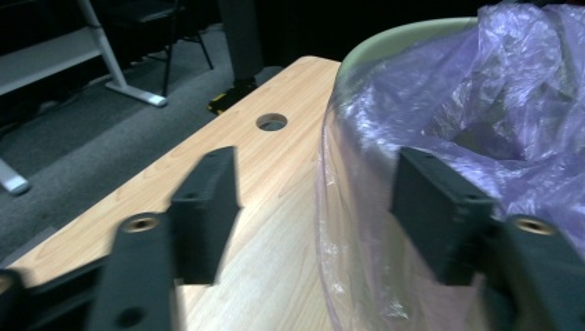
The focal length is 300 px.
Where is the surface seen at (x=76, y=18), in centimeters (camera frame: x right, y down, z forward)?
(-115.4, -78.8, 158.8)

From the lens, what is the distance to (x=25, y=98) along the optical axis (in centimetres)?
161.1

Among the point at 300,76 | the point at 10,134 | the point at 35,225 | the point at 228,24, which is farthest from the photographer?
the point at 10,134

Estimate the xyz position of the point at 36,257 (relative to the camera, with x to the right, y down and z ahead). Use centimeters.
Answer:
(-26.5, 9.5, 30.7)

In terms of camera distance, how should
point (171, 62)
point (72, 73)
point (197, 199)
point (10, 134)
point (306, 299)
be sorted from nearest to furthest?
point (197, 199) → point (306, 299) → point (10, 134) → point (72, 73) → point (171, 62)

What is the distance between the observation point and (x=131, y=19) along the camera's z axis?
1551mm

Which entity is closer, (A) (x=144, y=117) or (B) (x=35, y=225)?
(B) (x=35, y=225)

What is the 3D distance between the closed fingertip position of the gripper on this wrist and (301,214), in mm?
234

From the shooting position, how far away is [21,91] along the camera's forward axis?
5.204 ft

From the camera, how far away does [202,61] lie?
2.13m

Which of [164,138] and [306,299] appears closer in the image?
[306,299]

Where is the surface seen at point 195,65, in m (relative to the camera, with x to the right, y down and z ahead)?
(-0.680, -0.702, 2.087)

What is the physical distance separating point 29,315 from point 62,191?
1504mm

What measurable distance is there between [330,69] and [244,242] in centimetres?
41.8

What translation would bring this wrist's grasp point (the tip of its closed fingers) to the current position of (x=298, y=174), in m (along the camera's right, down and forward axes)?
(-0.002, 0.009, 0.275)

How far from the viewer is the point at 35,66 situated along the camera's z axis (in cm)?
145.1

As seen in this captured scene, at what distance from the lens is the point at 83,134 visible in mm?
1542

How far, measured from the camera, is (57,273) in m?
0.29

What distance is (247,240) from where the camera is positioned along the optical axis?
316 mm

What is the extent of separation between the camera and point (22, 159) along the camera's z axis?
1.41 metres

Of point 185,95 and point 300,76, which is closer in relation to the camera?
point 300,76

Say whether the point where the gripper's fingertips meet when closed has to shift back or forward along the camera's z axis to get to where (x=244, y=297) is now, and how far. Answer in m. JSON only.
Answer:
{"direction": "forward", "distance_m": 0.160}

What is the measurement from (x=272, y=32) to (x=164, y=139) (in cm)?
76.3

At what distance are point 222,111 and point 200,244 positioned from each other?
1641mm

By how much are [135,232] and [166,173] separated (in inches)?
13.70

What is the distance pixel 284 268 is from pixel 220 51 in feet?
7.40

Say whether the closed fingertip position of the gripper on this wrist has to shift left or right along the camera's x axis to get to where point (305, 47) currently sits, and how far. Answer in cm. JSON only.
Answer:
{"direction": "right", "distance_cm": 5.4}
